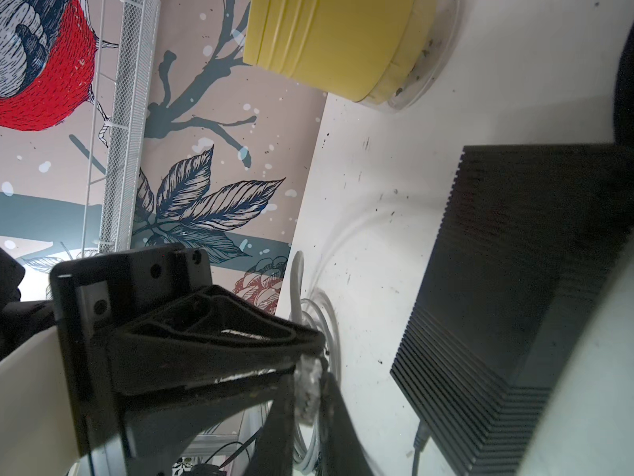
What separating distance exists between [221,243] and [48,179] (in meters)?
0.339

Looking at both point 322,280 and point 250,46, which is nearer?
point 250,46

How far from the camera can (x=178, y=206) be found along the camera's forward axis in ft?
1.858

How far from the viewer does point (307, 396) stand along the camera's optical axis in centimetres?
8.6

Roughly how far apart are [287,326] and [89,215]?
0.603m

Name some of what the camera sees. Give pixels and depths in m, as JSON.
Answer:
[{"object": "switch", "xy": [525, 288], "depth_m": 0.113}]

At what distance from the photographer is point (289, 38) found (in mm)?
194

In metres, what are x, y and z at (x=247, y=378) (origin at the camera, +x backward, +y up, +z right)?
(-0.108, -0.053, -0.028)

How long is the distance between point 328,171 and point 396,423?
33.4cm

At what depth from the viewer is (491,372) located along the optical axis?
0.121 metres

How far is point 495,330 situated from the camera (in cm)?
12.2

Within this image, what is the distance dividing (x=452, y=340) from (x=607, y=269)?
0.067m

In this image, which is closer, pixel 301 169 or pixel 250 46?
pixel 250 46

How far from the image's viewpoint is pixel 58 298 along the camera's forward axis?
0.102m

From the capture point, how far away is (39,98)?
0.457m

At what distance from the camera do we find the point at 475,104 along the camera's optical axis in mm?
186

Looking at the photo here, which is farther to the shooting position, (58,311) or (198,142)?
(198,142)

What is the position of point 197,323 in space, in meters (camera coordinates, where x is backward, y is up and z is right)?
(-0.126, -0.038, -0.057)
